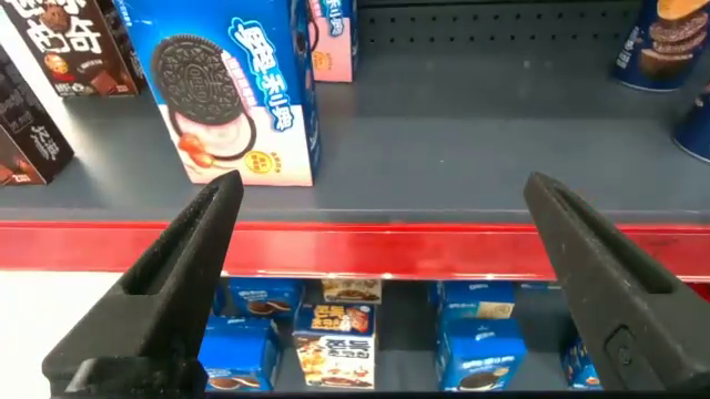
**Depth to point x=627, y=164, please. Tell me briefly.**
It's 11.6 in away.

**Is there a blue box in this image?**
yes

